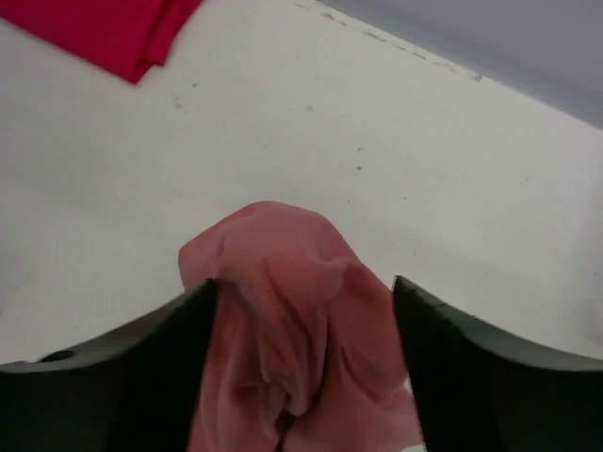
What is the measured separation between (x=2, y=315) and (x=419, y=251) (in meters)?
0.522

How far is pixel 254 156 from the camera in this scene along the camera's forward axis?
1.612ft

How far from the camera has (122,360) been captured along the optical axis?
72 mm

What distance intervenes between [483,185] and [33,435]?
51.1 cm

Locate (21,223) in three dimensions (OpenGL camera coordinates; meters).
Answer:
(-0.375, 0.011, -0.477)

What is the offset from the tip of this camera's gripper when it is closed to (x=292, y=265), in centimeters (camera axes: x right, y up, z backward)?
(-0.6, 0.4, -0.8)

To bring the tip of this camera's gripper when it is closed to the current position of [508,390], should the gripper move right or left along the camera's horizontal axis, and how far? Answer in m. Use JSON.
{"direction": "right", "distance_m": 0.034}

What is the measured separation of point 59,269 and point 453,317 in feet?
1.665

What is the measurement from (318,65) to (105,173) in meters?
0.327

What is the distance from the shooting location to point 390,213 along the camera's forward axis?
0.472m

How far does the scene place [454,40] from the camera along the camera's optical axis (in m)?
0.516

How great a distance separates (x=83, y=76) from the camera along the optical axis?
521 mm

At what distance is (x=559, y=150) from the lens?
487mm

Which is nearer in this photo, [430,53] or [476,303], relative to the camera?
[476,303]

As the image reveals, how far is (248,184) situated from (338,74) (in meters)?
0.200

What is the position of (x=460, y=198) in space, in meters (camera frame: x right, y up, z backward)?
(0.194, 0.043, -0.475)

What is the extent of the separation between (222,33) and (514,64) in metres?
0.414

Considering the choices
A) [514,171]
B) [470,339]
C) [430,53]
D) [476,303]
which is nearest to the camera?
[470,339]

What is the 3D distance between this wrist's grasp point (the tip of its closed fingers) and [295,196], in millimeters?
336

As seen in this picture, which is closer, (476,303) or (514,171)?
(476,303)

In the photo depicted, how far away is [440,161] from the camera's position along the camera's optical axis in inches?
19.15

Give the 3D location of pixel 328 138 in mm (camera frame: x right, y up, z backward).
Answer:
(26, 124, -495)

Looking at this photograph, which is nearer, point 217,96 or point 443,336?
point 443,336

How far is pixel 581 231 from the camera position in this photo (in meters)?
0.464

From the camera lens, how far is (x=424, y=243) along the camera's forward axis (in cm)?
46.3

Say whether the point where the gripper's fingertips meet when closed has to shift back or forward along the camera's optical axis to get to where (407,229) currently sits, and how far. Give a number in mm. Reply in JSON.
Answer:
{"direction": "forward", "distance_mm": 318}

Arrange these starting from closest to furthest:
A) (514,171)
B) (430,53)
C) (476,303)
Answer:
(476,303)
(514,171)
(430,53)
